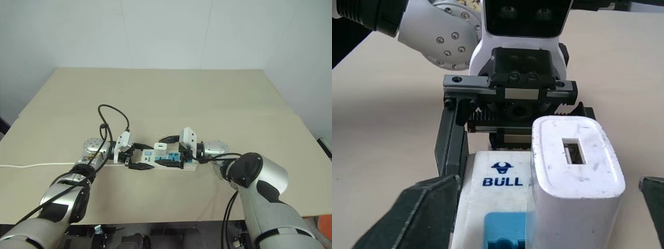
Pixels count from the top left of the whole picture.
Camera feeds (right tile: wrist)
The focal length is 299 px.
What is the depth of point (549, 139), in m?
0.10
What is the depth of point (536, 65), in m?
0.16
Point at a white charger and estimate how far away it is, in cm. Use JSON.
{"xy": [574, 200], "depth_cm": 8.1}
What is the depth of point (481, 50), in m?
0.17
